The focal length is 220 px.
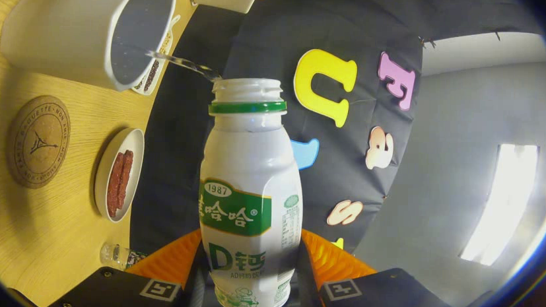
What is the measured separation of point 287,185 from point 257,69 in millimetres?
805

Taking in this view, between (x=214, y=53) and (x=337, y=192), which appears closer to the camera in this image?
(x=214, y=53)

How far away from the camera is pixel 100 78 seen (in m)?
0.077

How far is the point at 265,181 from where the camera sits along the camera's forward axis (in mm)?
92

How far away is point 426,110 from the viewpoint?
5.145 feet

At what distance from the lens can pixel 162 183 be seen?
2.461 ft

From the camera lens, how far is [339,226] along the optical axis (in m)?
1.167

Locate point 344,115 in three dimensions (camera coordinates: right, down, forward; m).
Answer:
(0.357, -0.208, 1.012)

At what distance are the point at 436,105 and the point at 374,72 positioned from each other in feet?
3.717

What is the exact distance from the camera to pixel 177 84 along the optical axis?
695mm

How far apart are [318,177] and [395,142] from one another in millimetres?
625

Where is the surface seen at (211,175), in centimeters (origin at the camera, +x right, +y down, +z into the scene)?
(-2.7, 1.1, 9.4)

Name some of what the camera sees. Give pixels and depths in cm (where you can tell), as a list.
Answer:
- coaster (38, 142)
- uncapped bottle (249, 196): 9.1 cm
- white cup (91, 31): 5.2 cm
- small dish (119, 174): 32.8 cm
- thin stream (183, 64)

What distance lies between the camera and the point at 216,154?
94 millimetres

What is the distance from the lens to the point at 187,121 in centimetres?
74.0

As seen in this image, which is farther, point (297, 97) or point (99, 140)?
point (297, 97)

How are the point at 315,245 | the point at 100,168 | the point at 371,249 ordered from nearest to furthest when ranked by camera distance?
the point at 315,245 → the point at 100,168 → the point at 371,249

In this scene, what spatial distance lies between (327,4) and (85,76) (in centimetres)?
118.5
